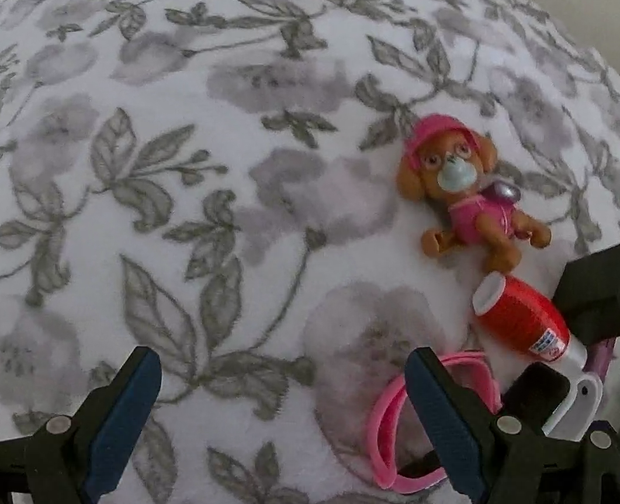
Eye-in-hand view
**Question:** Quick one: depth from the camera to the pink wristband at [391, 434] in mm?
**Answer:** Looks like 124 mm.

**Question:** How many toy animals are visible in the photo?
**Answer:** There is one toy animal visible.

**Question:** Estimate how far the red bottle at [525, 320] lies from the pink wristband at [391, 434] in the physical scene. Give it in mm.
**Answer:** They're about 73 mm apart.

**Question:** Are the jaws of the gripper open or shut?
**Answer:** Open

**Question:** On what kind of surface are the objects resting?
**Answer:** A floral-patterned fabric

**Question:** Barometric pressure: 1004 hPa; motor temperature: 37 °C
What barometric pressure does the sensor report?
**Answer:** 1004 hPa

